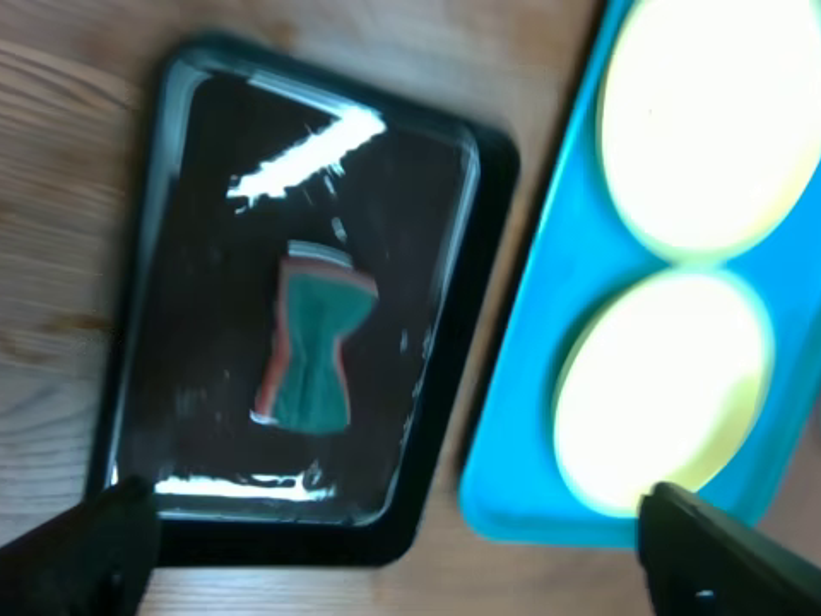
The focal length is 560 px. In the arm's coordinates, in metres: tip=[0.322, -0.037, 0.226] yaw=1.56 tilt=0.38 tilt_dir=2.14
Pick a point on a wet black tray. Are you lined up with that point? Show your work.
Wet black tray: pixel (301, 161)
Going straight down, the gripper lands at: (264, 270)
Offset right in the image ≈ 0.022 m
Offset up in the image ≈ 0.058 m
Image right, in the arm's axes = (cos(yaw), sin(yaw)) = (cos(1.56), sin(1.56)) = (0.011, 1.000)
Image up, in the arm's axes = (-sin(yaw), cos(yaw)) = (-1.000, 0.011)
Move = offset right · image right + offset up · image up = 0.022 · (0.011, 1.000) + 0.058 · (-1.000, 0.011) = (-0.058, 0.023) m
New position = tip + move = (0.322, -0.037) + (-0.058, 0.023) = (0.264, -0.014) m
Length of the move = √((-0.058)² + 0.023²) = 0.062 m
Lined up (within 0.02 m)? 0.062 ≥ 0.02, so no
